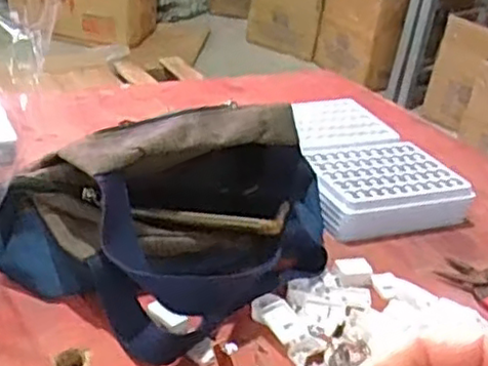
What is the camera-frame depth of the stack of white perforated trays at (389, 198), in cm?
59.5
